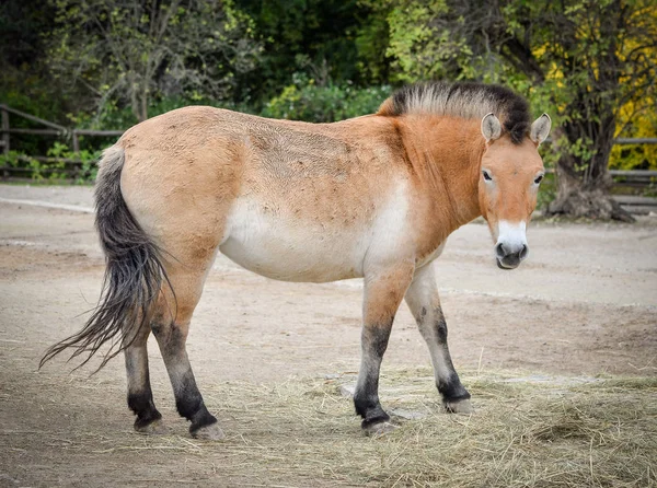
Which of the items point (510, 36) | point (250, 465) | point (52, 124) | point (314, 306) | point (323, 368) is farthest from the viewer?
point (52, 124)

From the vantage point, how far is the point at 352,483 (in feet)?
14.3

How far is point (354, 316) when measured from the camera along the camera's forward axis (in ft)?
28.9

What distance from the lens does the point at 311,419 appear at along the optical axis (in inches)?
219

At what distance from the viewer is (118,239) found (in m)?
4.90

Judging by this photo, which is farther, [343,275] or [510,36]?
[510,36]

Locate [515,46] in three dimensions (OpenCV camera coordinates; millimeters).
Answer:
(3664, -3879, 17531)

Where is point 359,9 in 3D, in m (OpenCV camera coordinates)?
(1.03, -7.74, 29.42)

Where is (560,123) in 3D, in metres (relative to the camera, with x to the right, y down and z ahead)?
(4.26, -2.23, 16.44)

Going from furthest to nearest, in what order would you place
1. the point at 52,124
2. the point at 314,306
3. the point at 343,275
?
the point at 52,124, the point at 314,306, the point at 343,275

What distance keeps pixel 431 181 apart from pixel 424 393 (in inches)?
61.0

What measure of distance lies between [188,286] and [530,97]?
1296 cm

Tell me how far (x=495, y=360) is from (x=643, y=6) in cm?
1115

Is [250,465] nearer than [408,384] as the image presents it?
Yes

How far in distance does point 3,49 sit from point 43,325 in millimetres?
24452

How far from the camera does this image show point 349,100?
21781 millimetres

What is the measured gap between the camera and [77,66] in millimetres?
25703

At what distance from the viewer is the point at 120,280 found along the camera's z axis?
16.1ft

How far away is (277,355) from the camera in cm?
732

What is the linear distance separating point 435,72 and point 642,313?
33.8 ft

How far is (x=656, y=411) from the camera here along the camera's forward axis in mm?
5348

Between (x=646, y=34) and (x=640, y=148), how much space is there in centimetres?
528
